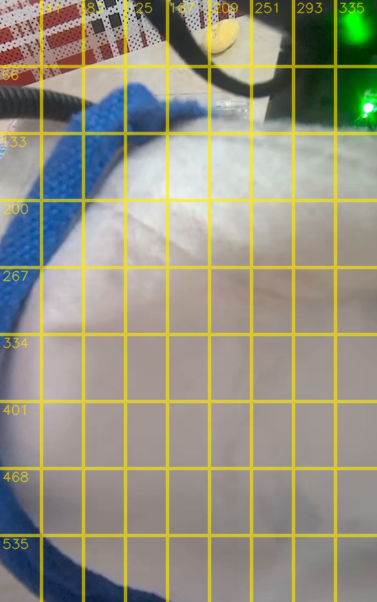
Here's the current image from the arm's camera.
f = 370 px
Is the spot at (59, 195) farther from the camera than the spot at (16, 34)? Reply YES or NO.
NO
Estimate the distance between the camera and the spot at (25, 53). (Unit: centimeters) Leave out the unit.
61.7
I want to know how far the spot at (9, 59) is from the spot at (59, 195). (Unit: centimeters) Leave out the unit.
75.3
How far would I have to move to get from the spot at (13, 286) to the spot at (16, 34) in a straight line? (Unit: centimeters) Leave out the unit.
74.3
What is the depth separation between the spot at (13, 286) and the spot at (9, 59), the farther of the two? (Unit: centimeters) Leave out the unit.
54.7
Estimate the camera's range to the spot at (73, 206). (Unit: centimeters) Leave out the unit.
6.7
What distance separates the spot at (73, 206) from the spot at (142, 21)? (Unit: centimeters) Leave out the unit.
75.9
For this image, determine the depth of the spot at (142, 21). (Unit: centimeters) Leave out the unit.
63.2
